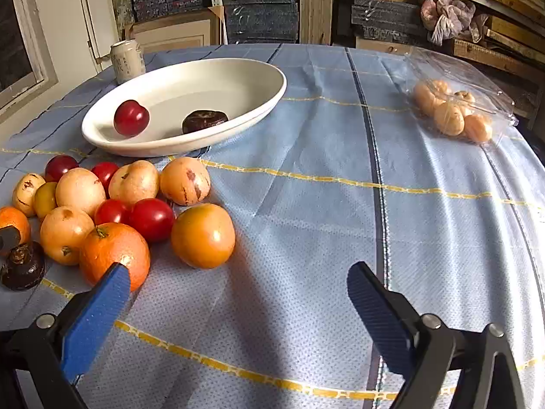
### Of the statements the dark fruit at (132, 117) is nearer or the orange fruit at (202, 237) is nearer, regarding closeness to the lens, which one is an error?
the dark fruit is nearer

### Sliding the dark fruit at (132, 117) straight sideways out of the frame, which way is the shorter trip, left or right?
left

### Would taping a card over the left half of the image leave the dark fruit at (132, 117) mostly uncovered?
no

### Discarding the one that sits lower in the picture, which of the orange fruit at (202, 237) or the dark fruit at (132, 117) is kept?
the dark fruit

